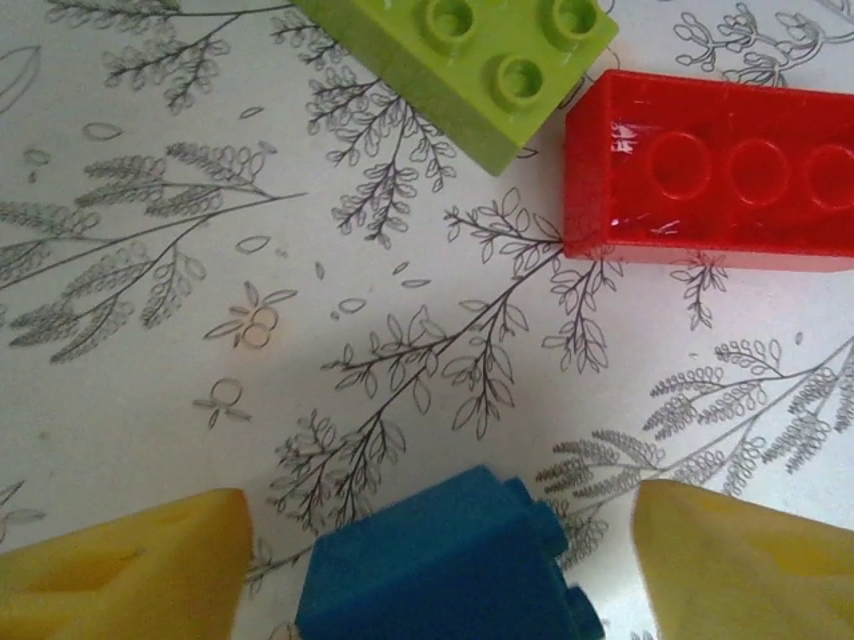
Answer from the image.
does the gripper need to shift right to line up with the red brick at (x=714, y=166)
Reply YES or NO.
YES
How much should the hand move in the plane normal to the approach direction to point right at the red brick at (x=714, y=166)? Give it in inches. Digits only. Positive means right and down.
(2.1, -2.2)
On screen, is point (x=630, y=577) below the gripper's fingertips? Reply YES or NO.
YES
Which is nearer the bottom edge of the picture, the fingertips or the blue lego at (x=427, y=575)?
the blue lego at (x=427, y=575)
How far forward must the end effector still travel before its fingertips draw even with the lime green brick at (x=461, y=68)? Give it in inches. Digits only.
1.3
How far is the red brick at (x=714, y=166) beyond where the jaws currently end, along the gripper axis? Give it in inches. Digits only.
1.3
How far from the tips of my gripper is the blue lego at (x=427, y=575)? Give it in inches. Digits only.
0.7
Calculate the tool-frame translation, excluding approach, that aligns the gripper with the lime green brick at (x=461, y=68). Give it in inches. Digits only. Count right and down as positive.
(0.1, -2.8)
